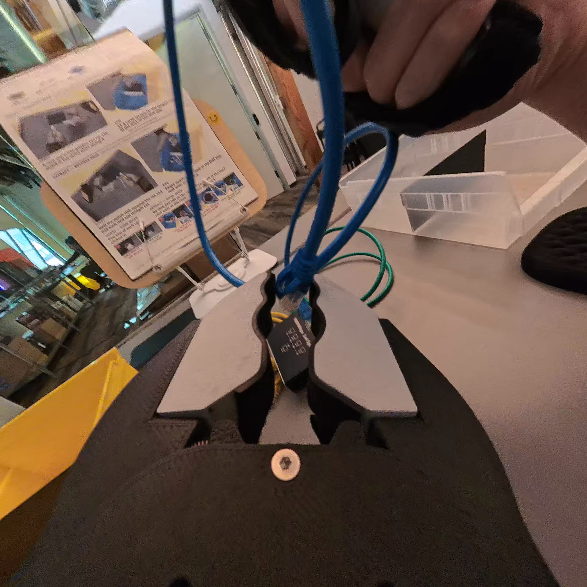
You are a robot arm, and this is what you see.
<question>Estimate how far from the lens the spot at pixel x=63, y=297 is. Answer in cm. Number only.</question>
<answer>430.5</answer>
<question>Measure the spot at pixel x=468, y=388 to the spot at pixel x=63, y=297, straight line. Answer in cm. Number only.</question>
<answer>584.9</answer>
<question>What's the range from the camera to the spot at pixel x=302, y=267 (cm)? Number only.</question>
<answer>11.4</answer>
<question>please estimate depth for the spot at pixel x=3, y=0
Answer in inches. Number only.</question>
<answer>89.7</answer>
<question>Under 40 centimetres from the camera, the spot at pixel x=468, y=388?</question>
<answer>Yep.</answer>
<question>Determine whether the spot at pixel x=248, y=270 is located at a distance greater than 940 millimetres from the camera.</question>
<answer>Nope.</answer>
